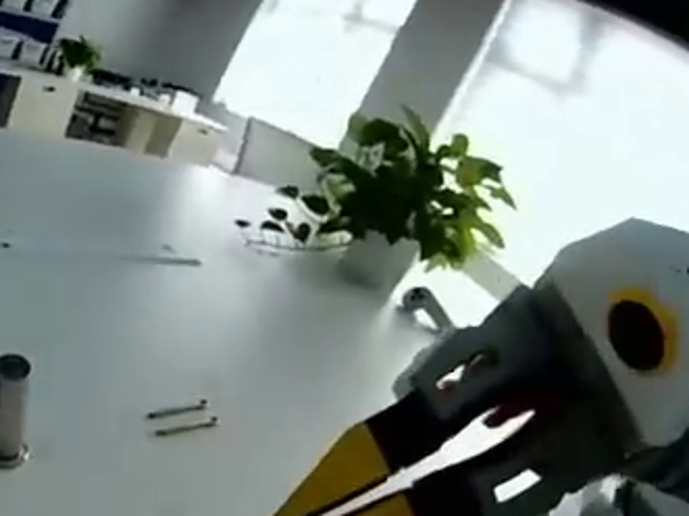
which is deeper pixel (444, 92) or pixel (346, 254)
Pixel (444, 92)
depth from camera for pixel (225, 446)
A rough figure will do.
276 mm
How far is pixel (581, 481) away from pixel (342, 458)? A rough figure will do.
92 mm
